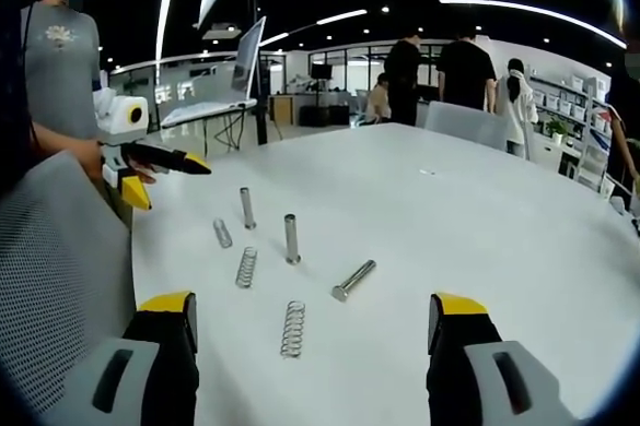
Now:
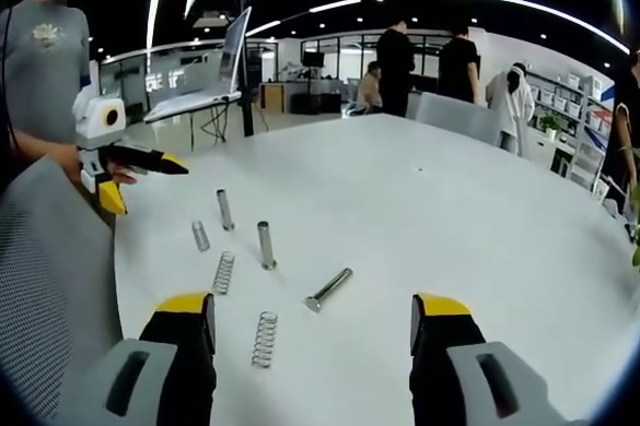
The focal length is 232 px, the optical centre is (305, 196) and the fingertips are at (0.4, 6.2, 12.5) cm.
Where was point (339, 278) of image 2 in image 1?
[364, 270]
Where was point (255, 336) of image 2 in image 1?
[283, 326]
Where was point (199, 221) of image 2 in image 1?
[221, 219]
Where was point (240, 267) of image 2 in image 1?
[263, 262]
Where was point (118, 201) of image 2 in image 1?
[143, 196]
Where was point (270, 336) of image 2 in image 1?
[299, 326]
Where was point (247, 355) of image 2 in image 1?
[275, 344]
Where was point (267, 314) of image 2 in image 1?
[295, 303]
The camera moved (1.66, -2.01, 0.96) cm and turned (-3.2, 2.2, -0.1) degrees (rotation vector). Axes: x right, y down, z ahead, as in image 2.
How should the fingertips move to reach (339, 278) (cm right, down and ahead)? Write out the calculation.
Same point in image 1: (364, 270)
Lens distortion: small
With the camera's turn undone = (364, 270) rotated by (3.2, -2.2, 0.1) degrees = (354, 255)
Disparity in y = 255 - 278 = -23 px
Pixels from centre = 255 - 196 = 59 px
Depth = (focal length * move down - pixels from centre * move ahead) / disparity = (232 * (-2.01) - 59 * 0.96) / (-23) = (-466.32 - 56.64) / (-23) = -522.96 / (-23) = 22.7 cm
Right of the camera ~ 3.6 cm
Down from the camera ~ 8.5 cm
Offset = (right, down, depth) - fingertips = (3.6, 8.5, 22.7) - (0.4, 6.2, 12.5) = (3.2, 2.3, 10.2) cm
Between the fingers? no
